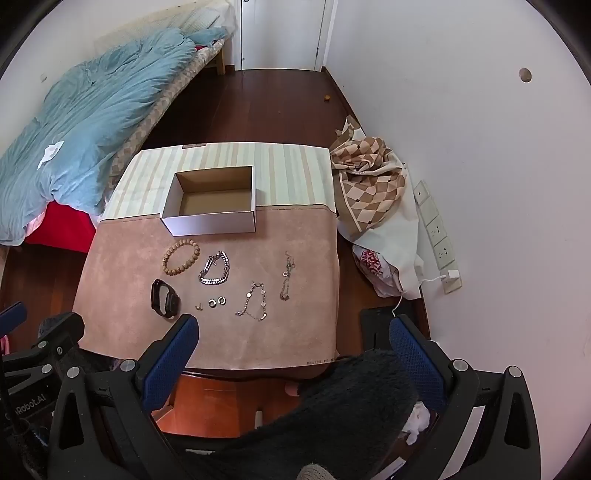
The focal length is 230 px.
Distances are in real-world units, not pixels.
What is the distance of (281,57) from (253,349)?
2585mm

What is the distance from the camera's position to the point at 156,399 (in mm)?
58

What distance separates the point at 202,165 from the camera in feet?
1.702

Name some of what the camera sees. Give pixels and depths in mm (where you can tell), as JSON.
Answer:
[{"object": "thin disc chain", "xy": [255, 302]}, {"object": "empty white cardboard box", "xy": [211, 225], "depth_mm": 406}, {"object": "tiny stud", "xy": [198, 307], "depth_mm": 365}, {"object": "black wristband", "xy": [165, 297], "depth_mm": 369}, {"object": "thin pendant chain", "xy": [286, 275]}, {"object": "silver chain bracelet", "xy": [215, 268]}]

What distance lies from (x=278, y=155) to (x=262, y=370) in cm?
49.2

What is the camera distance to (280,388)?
67.8 centimetres

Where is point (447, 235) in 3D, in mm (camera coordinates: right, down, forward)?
(525, -55, 650)

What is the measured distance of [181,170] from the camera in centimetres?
50.8

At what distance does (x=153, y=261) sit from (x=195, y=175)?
0.653 feet

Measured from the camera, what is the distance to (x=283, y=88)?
5.271 feet

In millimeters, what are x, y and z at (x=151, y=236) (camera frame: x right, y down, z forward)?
(-305, -30, 420)

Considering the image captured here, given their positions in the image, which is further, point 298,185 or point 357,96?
point 357,96

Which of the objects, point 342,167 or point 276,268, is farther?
point 342,167

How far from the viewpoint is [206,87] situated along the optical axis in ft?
5.179

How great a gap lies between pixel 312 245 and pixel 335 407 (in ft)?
0.968

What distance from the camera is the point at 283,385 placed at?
685mm

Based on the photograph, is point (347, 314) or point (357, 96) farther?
point (357, 96)

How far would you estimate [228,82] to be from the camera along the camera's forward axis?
1638 millimetres
